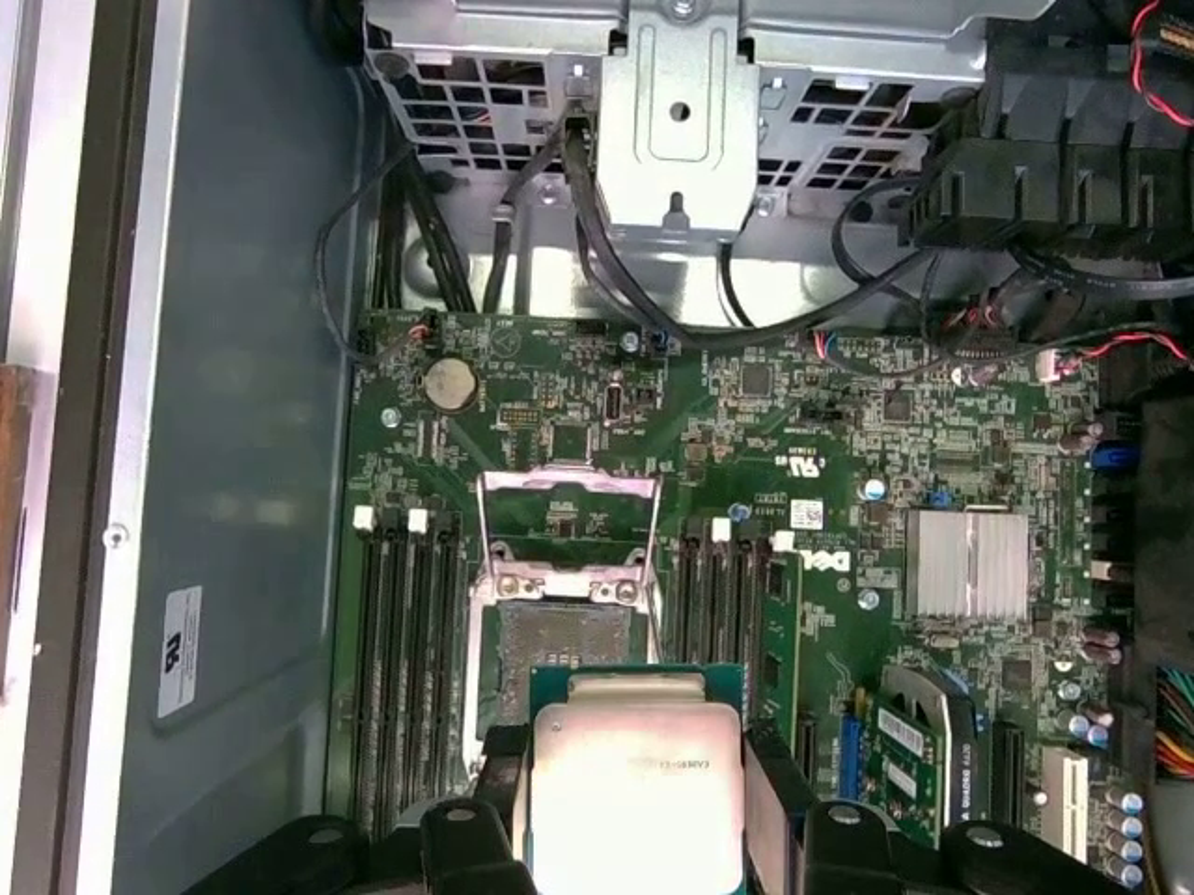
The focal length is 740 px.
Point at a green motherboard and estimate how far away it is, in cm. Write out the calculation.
Pixel: (797, 470)
Edges: (337, 570), (1088, 605)
Size in the image = √((1088 - 337)² + (605 - 570)²) = 752 px
Actual size ≈ 30.1 cm
Depth = focal length · actual size / size in the image = 740 · 30.1 / 752 = 29.6 cm
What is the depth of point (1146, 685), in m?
0.277
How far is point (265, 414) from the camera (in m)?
0.223
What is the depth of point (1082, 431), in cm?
29.5
